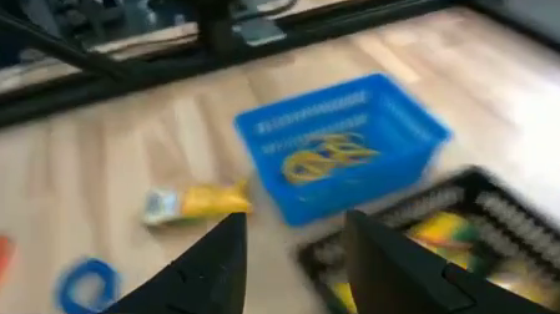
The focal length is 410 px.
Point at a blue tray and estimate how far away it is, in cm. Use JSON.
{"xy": [364, 106], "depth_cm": 40.9}
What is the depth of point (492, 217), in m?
0.296
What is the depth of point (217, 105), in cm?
49.9
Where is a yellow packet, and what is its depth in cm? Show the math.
Pixel: (205, 201)
Edges: (145, 207), (247, 199)
Apparent size = √((247 − 145)² + (207 − 199)²) = 102 px
Real size ≈ 9.3 cm
Distance = focal length × real size ÷ apparent size = 410 × 9.3 ÷ 102 = 37.4 cm
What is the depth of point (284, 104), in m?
0.383
